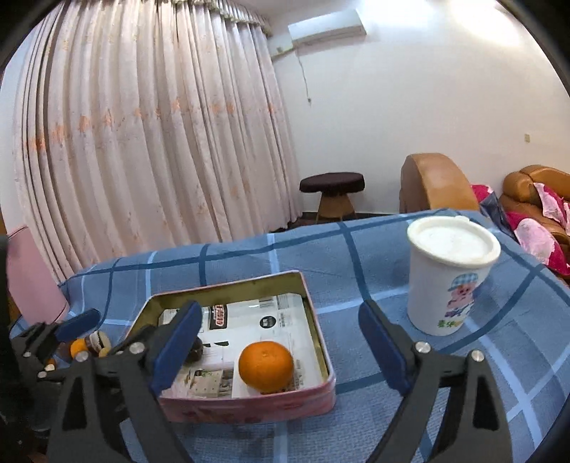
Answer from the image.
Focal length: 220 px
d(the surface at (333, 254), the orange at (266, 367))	17cm.
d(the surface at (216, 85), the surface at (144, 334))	182cm.
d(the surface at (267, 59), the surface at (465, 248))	257cm.
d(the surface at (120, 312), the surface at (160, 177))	108cm.
